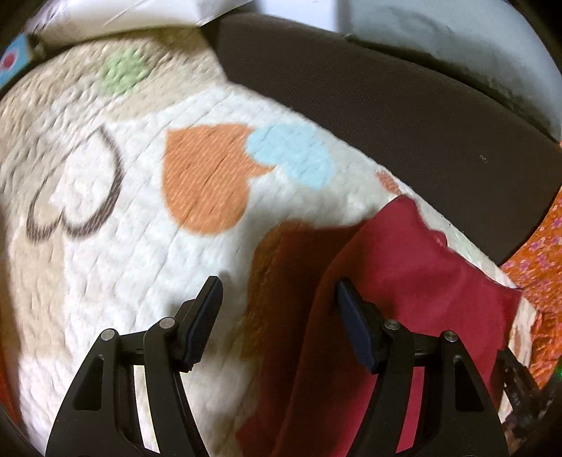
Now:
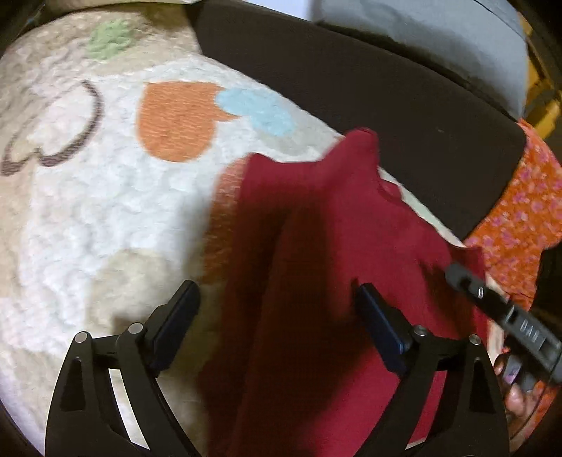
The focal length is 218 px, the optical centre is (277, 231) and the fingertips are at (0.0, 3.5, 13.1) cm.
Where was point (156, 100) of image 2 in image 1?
[179, 155]
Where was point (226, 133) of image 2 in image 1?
[260, 192]
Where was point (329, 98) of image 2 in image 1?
[368, 127]
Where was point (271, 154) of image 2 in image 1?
[309, 215]
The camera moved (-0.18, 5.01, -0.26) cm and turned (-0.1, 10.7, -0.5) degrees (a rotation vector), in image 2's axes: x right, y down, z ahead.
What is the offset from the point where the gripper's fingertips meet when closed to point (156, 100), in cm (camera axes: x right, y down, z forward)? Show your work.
Same point in image 1: (179, 155)
Lens distortion: too large to triangulate
Estimated depth: about 14.2 cm
Right of the camera: about -10.5 cm
Down from the camera: about -11.3 cm
From the fingertips = (right, down, depth) - fingertips = (-10.5, -11.3, 14.2) - (0.0, 3.5, 13.1) = (-10.5, -14.8, 1.1) cm
Would closing now pinch that exact spot? no
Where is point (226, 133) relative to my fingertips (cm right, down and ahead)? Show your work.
Same point in image 1: (260, 192)
Lens distortion: too large to triangulate
Estimated depth: about 16.2 cm
Right of the camera: about -4.2 cm
Down from the camera: about -8.0 cm
From the fingertips = (right, down, depth) - fingertips = (-4.2, -8.0, 16.2) - (0.0, 3.5, 13.1) = (-4.2, -11.5, 3.1) cm
Would closing now pinch that exact spot? no
